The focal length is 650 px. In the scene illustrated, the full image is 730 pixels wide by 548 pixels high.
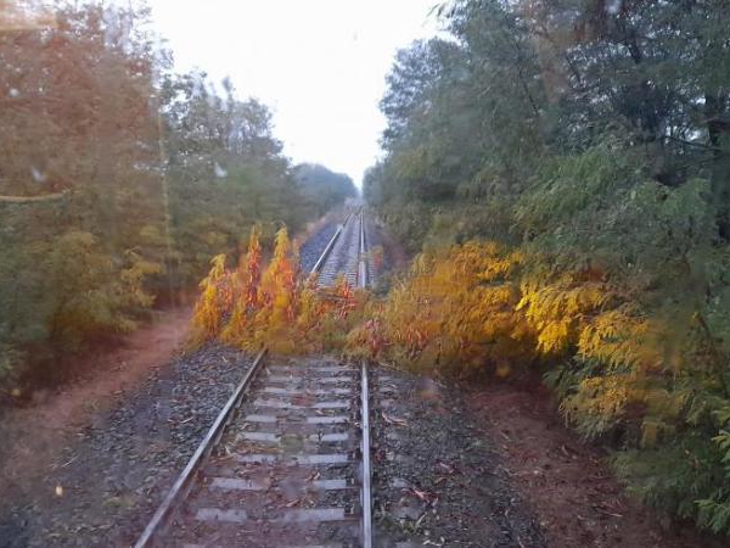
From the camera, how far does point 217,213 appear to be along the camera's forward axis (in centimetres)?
2056

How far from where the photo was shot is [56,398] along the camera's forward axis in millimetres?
9135

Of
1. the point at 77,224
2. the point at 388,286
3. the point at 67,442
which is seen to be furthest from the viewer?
the point at 388,286

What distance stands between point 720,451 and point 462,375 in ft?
18.1

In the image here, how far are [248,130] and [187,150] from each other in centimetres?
1296

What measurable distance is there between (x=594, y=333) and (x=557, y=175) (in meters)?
1.93

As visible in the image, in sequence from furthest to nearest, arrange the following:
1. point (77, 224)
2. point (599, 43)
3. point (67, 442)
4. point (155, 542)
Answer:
point (77, 224) → point (599, 43) → point (67, 442) → point (155, 542)

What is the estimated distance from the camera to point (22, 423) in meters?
8.03

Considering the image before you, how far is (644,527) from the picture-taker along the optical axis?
5887 mm

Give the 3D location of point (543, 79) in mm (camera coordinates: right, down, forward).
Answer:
(2628, -2860, 9468)

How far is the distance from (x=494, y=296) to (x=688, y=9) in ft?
14.7

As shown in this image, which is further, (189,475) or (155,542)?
(189,475)

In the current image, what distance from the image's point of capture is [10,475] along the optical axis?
6690 mm

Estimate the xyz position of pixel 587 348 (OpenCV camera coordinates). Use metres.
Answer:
(2.35, 0.79, 6.79)

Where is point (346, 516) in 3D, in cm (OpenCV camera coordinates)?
(-17, 216, 575)

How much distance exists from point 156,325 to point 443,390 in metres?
7.82

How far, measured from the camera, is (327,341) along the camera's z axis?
11697mm

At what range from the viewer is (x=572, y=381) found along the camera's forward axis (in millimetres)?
8016

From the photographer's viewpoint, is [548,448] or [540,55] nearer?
[548,448]

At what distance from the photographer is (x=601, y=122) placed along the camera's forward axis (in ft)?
26.7

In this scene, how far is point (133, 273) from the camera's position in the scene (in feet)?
41.5

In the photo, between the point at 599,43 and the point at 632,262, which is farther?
the point at 599,43

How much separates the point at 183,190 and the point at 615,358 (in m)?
14.4
